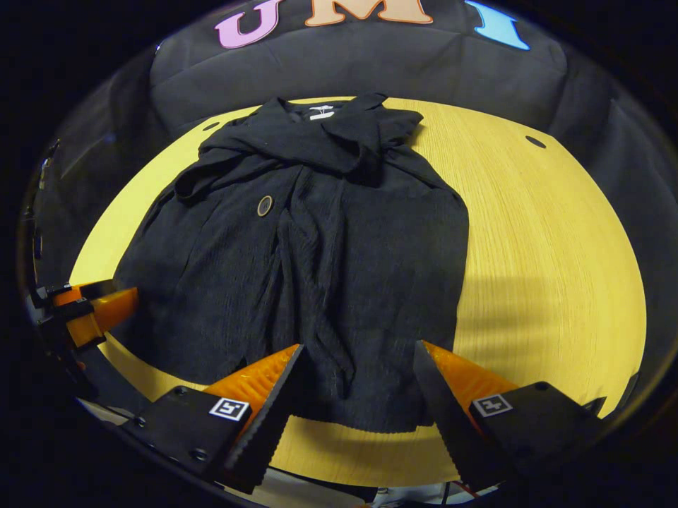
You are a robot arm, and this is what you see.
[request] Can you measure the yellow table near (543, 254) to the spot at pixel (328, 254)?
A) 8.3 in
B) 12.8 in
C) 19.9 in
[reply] A) 8.3 in
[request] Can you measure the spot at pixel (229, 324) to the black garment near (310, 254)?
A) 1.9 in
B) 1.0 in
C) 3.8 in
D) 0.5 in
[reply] C) 3.8 in
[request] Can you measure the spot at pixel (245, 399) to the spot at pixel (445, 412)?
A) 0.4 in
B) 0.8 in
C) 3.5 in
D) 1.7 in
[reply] C) 3.5 in
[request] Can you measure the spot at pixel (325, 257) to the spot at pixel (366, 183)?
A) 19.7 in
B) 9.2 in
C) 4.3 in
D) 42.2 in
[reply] C) 4.3 in
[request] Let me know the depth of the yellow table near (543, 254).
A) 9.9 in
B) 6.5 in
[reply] B) 6.5 in
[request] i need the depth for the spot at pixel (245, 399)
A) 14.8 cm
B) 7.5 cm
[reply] B) 7.5 cm
